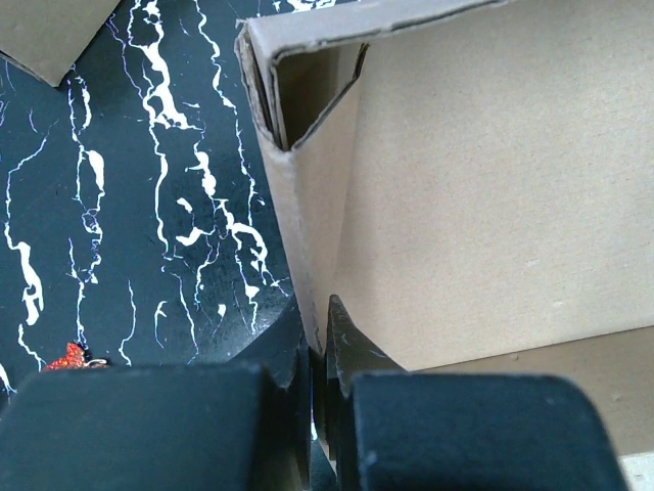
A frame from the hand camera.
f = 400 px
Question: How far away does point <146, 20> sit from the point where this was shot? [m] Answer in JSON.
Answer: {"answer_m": 0.256}

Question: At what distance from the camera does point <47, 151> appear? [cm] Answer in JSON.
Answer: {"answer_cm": 25.4}

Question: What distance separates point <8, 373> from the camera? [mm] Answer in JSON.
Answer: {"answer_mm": 244}

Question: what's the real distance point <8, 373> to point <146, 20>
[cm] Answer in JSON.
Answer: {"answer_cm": 23.9}

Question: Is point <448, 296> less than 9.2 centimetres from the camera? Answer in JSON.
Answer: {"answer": false}

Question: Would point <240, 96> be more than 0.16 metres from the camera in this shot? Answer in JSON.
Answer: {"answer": true}

